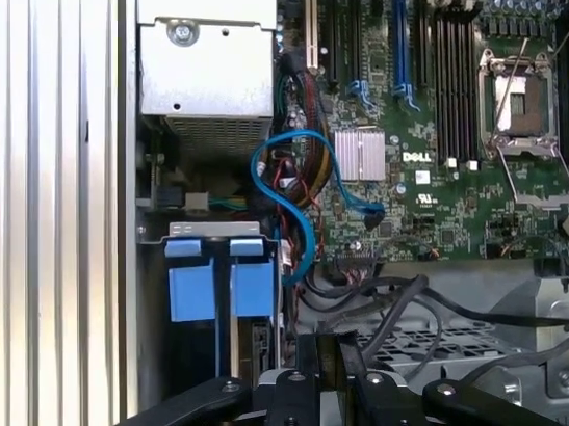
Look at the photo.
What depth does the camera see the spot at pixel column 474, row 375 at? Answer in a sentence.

The spot at pixel column 474, row 375 lies at roughly 256 mm from the camera.

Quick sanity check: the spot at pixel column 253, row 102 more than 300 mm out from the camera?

nope

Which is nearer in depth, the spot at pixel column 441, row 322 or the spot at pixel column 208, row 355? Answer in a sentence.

Of the two, the spot at pixel column 441, row 322 and the spot at pixel column 208, row 355, the one nearest the camera is the spot at pixel column 208, row 355.

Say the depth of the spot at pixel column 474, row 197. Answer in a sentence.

From where the picture was taken, the spot at pixel column 474, row 197 is about 370 mm away.

